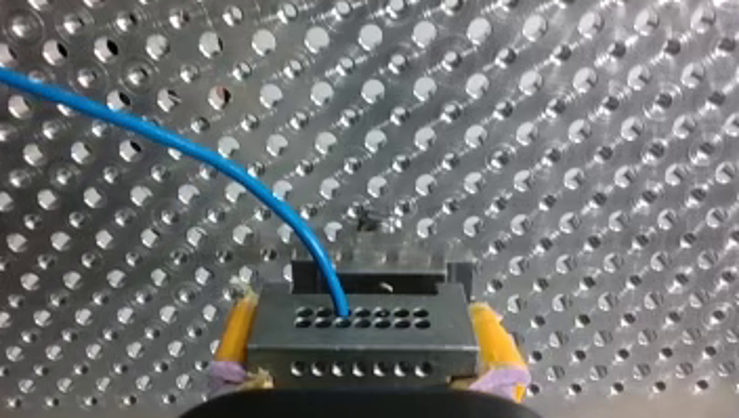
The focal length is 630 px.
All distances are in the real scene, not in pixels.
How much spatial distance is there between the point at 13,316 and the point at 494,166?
231 mm

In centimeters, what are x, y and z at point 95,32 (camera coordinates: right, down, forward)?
(-10.3, -6.6, 23.8)

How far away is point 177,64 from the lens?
24.2cm

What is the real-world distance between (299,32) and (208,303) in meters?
0.13

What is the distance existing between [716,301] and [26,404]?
336 millimetres

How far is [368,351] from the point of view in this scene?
122 mm

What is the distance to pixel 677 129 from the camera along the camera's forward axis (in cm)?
25.1

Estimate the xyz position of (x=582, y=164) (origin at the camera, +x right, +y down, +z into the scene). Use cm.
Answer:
(8.6, -1.8, 25.8)

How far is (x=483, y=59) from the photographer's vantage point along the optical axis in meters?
0.24

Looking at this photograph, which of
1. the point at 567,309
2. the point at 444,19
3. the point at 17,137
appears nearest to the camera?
the point at 444,19

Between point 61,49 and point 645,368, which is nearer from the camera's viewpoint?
point 61,49

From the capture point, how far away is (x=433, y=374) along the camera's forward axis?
0.12 m

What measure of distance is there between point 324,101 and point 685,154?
144mm

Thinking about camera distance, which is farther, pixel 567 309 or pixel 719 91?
pixel 567 309

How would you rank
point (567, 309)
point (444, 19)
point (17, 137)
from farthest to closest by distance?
point (567, 309) → point (17, 137) → point (444, 19)

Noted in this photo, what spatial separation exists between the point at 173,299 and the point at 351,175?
0.340 feet

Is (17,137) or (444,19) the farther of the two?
(17,137)

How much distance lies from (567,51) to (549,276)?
3.84 inches

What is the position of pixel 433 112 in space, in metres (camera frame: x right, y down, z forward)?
(0.025, -0.038, 0.249)

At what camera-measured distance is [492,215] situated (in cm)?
26.8

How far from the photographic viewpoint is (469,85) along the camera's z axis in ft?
0.80

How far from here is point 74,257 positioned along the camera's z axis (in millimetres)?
279

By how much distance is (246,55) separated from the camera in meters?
0.24
